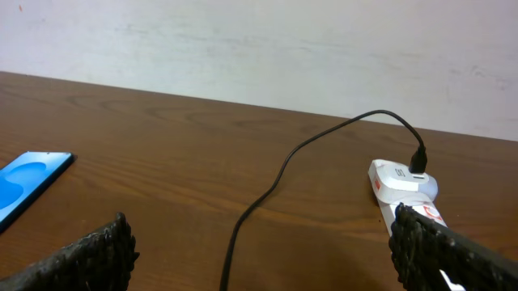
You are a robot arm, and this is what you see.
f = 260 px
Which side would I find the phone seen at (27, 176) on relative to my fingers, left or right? Left
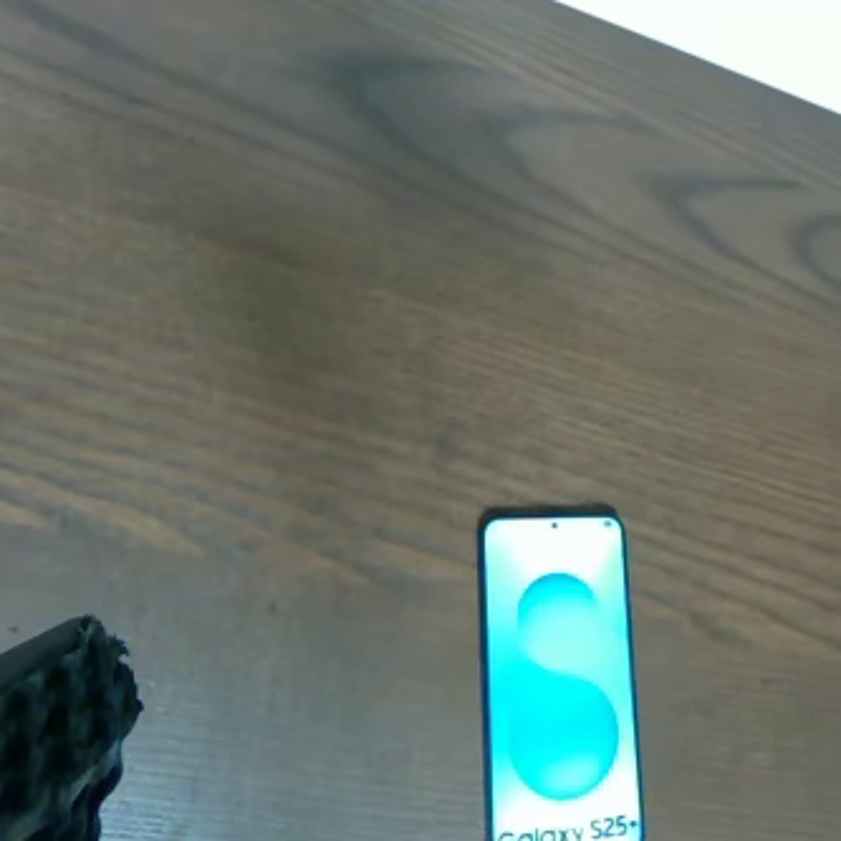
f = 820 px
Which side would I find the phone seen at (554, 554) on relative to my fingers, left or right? Right
